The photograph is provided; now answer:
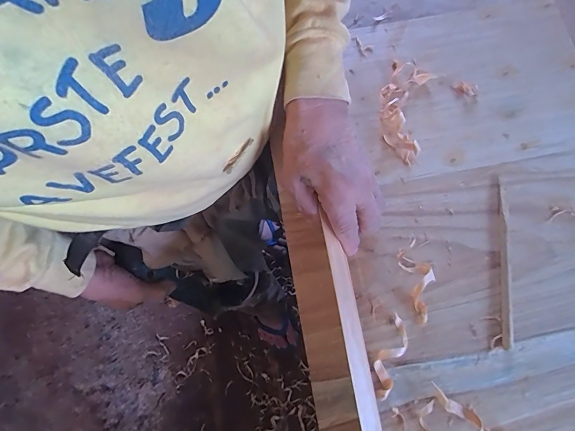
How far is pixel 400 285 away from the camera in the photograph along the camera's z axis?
0.38 meters

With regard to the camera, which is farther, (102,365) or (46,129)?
(102,365)

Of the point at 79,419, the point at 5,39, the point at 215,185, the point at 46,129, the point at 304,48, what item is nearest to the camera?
the point at 5,39

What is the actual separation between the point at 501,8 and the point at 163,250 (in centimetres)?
53.8

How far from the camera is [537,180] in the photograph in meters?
0.39

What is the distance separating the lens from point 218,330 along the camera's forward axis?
1.20 metres

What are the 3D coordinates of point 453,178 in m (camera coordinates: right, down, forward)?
(0.194, -0.044, 0.404)

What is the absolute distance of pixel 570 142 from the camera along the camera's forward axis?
0.41 m

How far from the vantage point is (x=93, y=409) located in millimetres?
1091

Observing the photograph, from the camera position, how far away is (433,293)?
37.5 cm

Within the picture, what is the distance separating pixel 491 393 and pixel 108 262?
49.0 centimetres

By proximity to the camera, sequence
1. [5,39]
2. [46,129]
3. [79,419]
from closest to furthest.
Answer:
[5,39]
[46,129]
[79,419]

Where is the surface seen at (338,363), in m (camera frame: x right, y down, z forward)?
(0.053, 0.151, 0.363)

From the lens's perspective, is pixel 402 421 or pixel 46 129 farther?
pixel 402 421

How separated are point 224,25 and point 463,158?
1.052ft

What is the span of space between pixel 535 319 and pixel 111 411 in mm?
1173

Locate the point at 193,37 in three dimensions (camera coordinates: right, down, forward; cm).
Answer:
(-4.8, -9.2, 19.0)

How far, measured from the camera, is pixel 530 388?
0.35 metres

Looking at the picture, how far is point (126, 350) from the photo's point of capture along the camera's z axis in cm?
117.3

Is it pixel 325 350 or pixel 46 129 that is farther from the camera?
pixel 325 350

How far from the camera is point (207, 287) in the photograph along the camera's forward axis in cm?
62.6

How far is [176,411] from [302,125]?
114.8 centimetres

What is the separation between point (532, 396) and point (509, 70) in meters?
0.37
